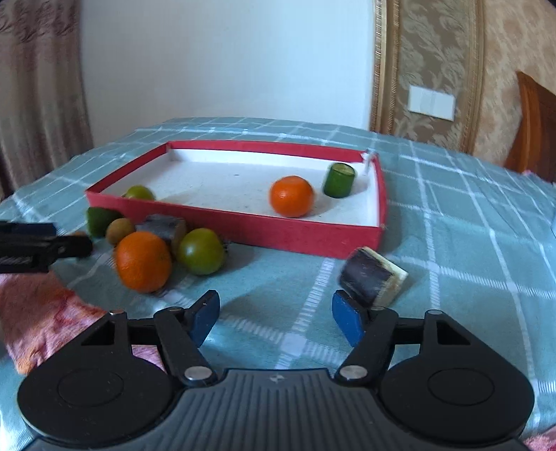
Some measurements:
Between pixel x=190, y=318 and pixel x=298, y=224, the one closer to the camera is pixel x=190, y=318.
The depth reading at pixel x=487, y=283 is 17.4 centimeters.
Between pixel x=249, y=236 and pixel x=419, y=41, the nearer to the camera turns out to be pixel x=249, y=236.
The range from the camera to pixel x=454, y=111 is 70.0 centimeters.
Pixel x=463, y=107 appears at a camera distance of 68.4 centimeters.
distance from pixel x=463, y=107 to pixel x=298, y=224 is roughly 89.8 centimeters
